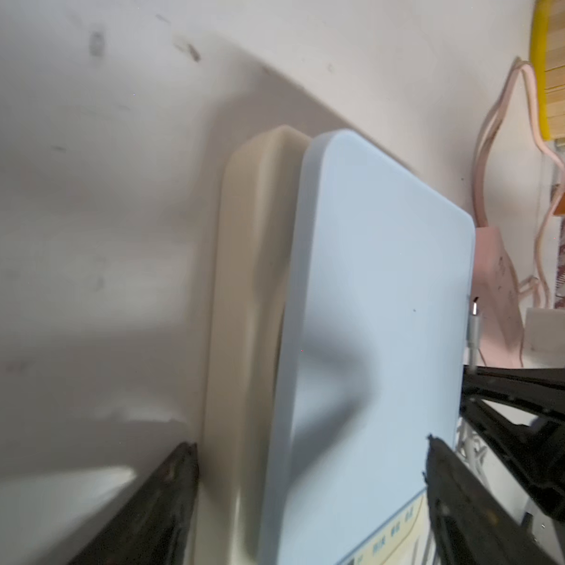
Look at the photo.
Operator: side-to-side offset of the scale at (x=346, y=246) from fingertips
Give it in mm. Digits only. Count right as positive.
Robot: 12
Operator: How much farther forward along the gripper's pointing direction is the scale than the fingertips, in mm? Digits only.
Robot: 24
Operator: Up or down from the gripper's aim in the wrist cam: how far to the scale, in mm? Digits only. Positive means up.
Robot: 54
